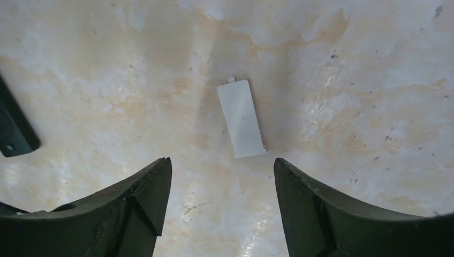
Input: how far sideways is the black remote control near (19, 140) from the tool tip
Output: Approximately 0.189 m left.
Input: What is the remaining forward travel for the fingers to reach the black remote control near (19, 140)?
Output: 0.050 m.
